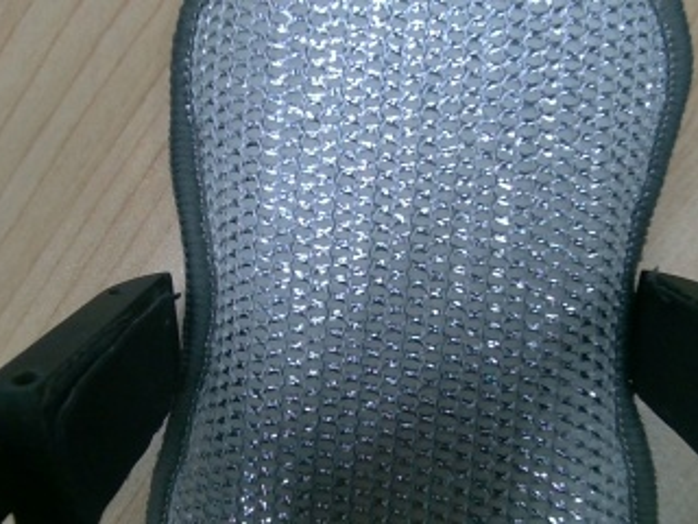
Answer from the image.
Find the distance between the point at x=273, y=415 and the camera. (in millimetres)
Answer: About 79 millimetres from the camera.
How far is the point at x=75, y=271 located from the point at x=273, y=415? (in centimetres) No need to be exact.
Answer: 6 centimetres
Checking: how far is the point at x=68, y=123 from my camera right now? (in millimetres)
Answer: Somewhere near 105 millimetres.
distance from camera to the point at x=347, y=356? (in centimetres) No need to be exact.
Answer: Estimated at 8 centimetres.
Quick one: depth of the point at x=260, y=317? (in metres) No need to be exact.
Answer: The point at x=260, y=317 sits about 0.08 metres away.
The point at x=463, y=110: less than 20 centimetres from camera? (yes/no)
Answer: yes
